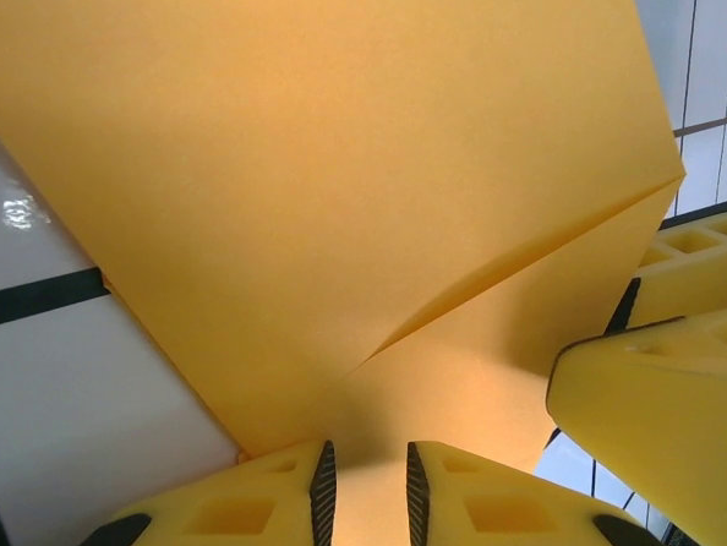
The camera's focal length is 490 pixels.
To point the jaws dead-on at the paper near (342, 173), how much should they move horizontally and vertically in the gripper frame in mm?
Answer: 5 millimeters left; 55 millimeters up.
distance from camera to the paper near (342, 173) in mm?
Answer: 72 millimeters.
